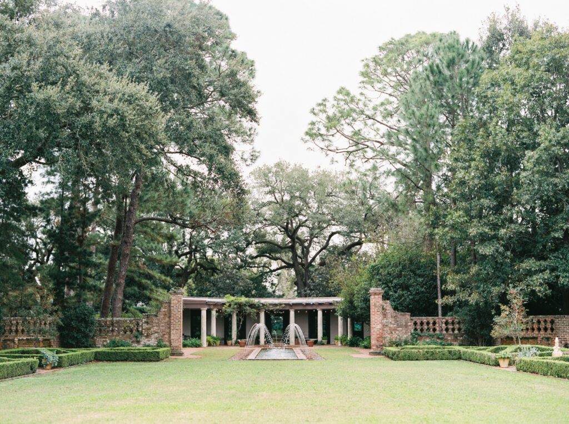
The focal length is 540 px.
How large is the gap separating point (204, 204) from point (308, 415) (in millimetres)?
16929

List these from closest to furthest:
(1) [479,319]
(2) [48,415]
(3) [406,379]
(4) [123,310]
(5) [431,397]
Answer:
(2) [48,415] → (5) [431,397] → (3) [406,379] → (1) [479,319] → (4) [123,310]

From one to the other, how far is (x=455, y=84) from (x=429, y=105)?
1.35m

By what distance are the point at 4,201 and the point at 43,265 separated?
674cm

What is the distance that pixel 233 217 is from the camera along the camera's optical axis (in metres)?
23.6

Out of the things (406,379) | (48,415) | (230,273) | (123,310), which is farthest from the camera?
(230,273)

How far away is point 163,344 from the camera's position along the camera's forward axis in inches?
807

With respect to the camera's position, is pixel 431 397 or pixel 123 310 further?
pixel 123 310

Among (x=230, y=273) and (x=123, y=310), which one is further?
(x=230, y=273)

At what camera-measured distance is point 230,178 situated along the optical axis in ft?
68.2

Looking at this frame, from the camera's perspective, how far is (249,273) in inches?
1612

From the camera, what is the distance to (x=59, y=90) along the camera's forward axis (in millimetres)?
14484

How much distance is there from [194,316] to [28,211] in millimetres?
14526

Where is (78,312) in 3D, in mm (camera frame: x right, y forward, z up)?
(-7721, 20359, -3762)

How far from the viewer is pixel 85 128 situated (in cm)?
1494

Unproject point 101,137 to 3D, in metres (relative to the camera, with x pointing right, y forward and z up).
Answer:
(-5.21, 15.48, 2.12)

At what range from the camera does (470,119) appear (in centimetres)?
2053

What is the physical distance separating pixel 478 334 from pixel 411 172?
7001 millimetres

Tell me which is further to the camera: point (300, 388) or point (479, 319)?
point (479, 319)

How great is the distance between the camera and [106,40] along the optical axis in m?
19.2

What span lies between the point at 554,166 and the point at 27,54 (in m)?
16.2

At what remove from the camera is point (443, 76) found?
21.3 m

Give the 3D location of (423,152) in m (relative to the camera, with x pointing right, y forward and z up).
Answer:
(5.43, 21.33, 2.33)
